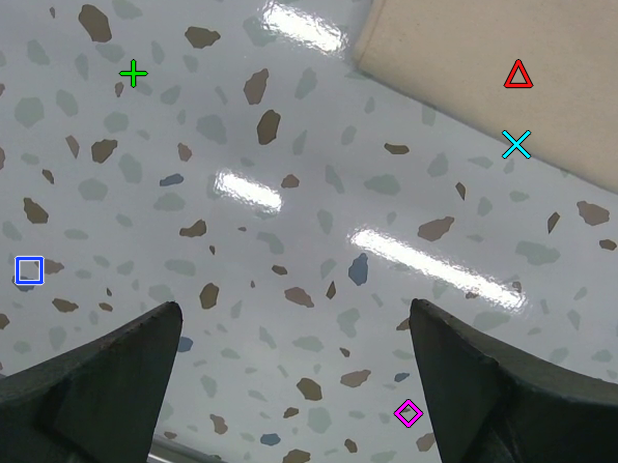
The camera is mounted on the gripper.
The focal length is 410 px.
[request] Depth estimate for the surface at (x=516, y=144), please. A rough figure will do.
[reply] Around 221 millimetres.
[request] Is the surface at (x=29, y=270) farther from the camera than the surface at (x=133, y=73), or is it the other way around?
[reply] The surface at (x=29, y=270).
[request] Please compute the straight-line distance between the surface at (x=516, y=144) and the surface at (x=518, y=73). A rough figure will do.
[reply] Around 37 millimetres.
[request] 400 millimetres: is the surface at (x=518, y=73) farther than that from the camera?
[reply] No.
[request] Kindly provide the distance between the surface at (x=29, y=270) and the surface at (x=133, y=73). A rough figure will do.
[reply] Around 160 millimetres.
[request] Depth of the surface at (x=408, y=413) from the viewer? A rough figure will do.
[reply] Around 281 millimetres.
